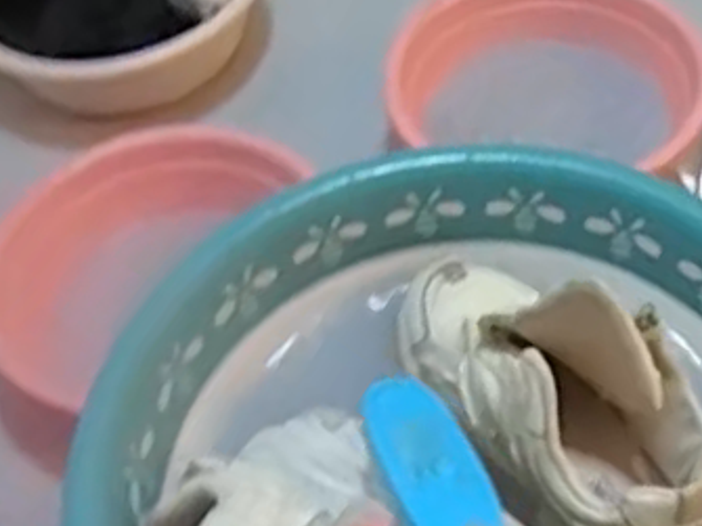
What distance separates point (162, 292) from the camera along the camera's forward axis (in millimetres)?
616

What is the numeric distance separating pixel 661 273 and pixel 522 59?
53.3cm

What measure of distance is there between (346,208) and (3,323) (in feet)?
1.52

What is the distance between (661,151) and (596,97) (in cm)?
11.2

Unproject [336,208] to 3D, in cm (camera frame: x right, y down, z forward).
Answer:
(-0.8, -3.0, 65.5)

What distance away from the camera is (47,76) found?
1.14 metres

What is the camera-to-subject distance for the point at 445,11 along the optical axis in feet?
3.76

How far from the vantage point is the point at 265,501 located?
1.713 ft

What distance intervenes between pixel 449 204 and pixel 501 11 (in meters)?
0.53

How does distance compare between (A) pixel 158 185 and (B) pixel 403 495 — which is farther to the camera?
(A) pixel 158 185

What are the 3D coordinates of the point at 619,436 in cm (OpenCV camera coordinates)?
(13.6, 8.8, 59.6)

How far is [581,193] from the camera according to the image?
65.1cm

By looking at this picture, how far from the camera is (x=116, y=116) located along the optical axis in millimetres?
1251

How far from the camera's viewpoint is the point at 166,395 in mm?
609

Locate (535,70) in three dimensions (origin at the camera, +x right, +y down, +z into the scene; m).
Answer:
(0.179, -0.187, 1.131)

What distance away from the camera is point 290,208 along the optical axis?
25.14 inches

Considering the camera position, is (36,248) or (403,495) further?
(36,248)

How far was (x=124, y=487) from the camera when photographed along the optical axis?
22.45 inches

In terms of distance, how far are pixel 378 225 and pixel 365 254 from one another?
1.9cm

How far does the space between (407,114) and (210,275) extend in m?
0.53
